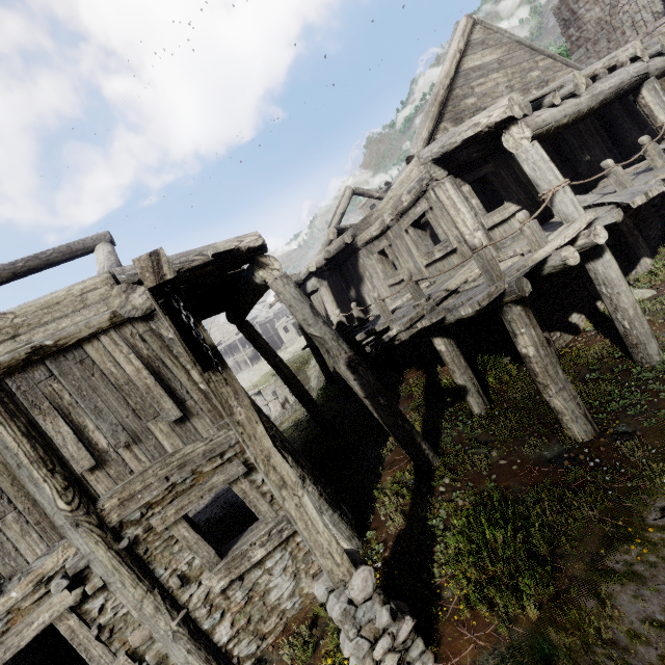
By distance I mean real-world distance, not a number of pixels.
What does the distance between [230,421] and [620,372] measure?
7191mm

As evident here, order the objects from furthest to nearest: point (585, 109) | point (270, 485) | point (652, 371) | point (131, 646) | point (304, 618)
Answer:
1. point (585, 109)
2. point (652, 371)
3. point (304, 618)
4. point (131, 646)
5. point (270, 485)

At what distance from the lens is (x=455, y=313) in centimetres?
623

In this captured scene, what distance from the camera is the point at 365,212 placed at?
32.6 m

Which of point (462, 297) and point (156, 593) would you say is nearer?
point (156, 593)

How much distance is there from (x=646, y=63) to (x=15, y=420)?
13776mm

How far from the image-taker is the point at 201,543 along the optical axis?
4824 mm

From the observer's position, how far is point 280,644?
458 centimetres

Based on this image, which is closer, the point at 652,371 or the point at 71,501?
the point at 71,501

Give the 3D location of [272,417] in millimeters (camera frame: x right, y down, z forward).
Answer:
(-5068, 7183, 28203)

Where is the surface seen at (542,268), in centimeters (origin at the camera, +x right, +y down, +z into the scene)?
(344, -105, 544)

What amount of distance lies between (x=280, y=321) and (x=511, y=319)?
134 feet

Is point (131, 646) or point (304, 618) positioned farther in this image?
point (304, 618)

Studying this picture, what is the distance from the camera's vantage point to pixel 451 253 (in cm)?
886

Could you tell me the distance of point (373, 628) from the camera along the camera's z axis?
135 inches

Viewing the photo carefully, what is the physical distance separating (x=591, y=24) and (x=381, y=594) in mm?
28562

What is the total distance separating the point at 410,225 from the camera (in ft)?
31.3

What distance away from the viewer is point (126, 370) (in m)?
4.91

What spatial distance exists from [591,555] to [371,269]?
1004cm

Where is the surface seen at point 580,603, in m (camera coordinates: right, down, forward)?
(2.42, 2.64, 3.25)

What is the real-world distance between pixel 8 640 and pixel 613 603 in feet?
21.6

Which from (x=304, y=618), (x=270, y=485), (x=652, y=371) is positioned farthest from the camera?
(x=652, y=371)

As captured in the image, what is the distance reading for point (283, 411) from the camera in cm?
2592
